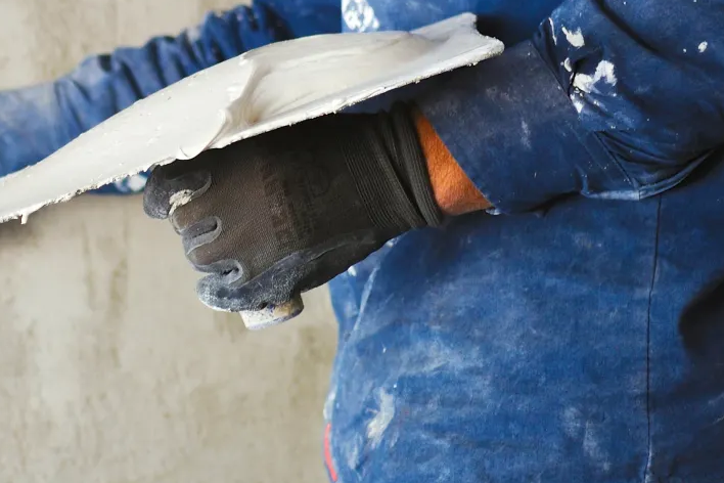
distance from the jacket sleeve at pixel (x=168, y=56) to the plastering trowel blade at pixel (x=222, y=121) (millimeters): 456
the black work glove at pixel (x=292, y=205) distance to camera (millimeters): 1006
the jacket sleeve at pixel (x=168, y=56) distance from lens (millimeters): 1384
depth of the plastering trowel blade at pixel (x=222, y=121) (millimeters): 930
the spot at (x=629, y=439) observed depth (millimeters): 1009
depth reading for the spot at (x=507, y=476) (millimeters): 1026
